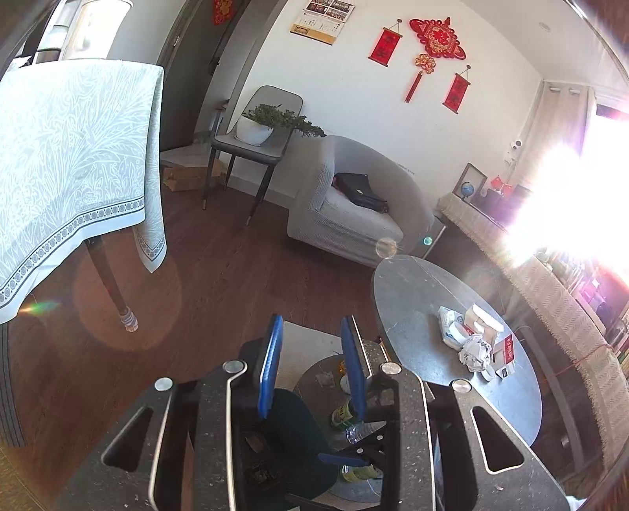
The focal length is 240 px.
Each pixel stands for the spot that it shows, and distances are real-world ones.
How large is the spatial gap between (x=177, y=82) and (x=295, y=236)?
1.889m

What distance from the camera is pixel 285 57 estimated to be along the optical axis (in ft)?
3.970

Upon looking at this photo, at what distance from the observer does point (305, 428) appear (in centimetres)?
38.1

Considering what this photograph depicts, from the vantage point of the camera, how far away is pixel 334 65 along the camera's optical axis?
1.235 m

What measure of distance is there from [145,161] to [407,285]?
1.735 feet

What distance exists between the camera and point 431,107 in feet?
4.353

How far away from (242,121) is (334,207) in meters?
0.737

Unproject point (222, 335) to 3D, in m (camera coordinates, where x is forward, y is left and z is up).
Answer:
(0.749, 0.303, -0.253)

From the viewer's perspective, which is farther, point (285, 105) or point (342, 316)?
point (285, 105)

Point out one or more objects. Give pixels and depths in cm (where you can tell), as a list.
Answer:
- window [582, 204]
- wooden floor [130, 291]: 69.1 cm

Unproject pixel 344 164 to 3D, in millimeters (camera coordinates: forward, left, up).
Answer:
(1456, -210, 615)

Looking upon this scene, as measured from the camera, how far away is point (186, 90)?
1677 millimetres

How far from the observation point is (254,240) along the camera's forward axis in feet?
4.215

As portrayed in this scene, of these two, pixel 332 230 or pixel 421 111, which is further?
pixel 421 111

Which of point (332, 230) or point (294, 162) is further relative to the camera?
point (294, 162)

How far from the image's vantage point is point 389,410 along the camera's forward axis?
0.064 m

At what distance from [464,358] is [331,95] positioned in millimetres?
1661

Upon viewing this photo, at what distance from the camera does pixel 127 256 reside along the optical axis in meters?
0.799
